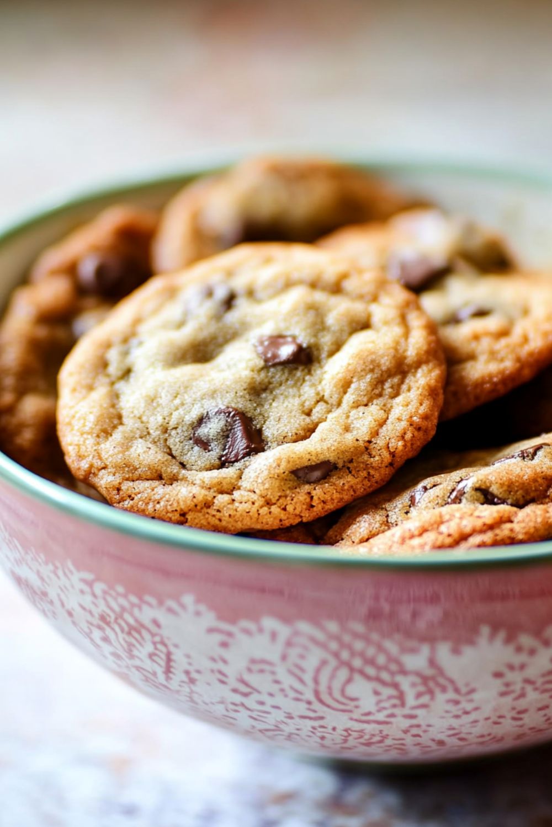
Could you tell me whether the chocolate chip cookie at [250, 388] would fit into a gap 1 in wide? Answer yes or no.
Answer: No.
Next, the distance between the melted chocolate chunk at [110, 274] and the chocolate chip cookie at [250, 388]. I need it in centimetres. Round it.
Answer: 7 cm.
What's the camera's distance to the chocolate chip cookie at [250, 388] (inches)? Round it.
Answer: 10 in.
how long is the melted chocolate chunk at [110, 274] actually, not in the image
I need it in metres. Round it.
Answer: 0.02 m.
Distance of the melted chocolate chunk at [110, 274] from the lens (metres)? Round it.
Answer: 0.32 m.
